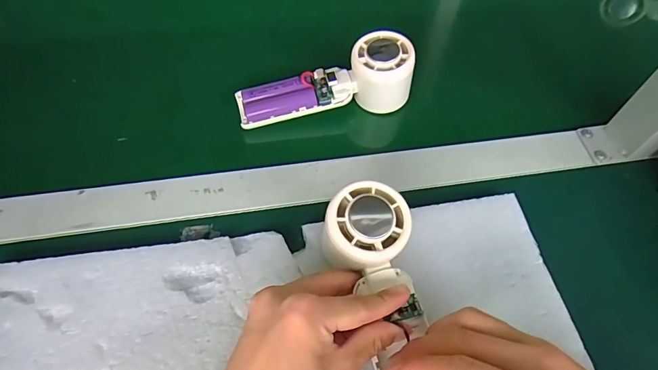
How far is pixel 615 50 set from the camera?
594mm

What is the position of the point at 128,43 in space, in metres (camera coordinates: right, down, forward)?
(-0.285, -0.201, 0.612)

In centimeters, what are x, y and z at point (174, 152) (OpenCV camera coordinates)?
(-23.1, -4.8, 64.0)

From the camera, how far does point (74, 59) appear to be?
559 millimetres

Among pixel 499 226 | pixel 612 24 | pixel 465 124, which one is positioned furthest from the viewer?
pixel 465 124

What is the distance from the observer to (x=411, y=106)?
828 millimetres

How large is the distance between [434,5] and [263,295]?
640 mm

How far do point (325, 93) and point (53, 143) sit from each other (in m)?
0.349

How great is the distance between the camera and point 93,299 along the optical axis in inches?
11.80

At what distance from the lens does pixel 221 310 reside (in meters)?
0.302

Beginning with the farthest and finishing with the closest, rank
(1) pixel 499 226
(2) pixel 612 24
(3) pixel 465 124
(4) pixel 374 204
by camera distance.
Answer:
(3) pixel 465 124
(2) pixel 612 24
(1) pixel 499 226
(4) pixel 374 204

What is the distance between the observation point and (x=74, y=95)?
55.0 cm

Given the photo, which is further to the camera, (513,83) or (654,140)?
(513,83)

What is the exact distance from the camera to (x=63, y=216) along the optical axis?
1.120 feet

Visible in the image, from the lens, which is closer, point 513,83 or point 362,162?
point 362,162

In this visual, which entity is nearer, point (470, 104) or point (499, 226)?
point (499, 226)

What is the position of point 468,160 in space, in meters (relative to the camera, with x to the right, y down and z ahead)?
(0.123, -0.022, 0.379)

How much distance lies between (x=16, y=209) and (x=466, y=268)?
1.173 feet

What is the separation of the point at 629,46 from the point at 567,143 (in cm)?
30.7

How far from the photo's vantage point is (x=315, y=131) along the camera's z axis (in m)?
0.417

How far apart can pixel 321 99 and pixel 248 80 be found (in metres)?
0.347

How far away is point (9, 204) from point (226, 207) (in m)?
0.174

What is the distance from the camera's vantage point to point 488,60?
0.730m
